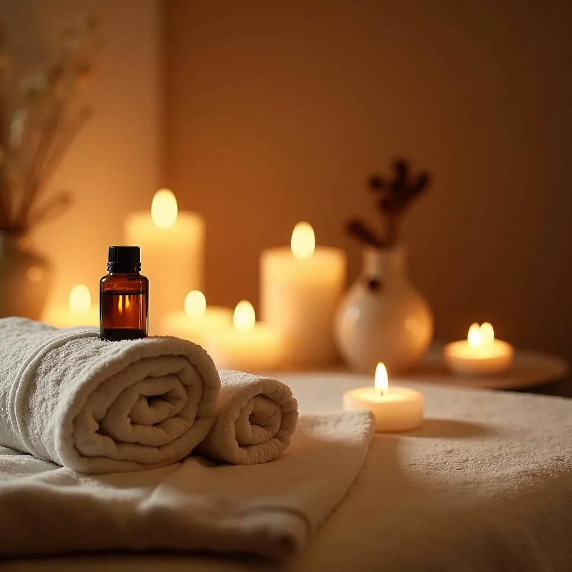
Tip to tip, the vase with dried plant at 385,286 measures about 0.2 m.
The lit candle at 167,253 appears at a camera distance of 1.3 m.
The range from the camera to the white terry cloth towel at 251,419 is 0.9 m.
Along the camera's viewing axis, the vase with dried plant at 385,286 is 1.2 m out.
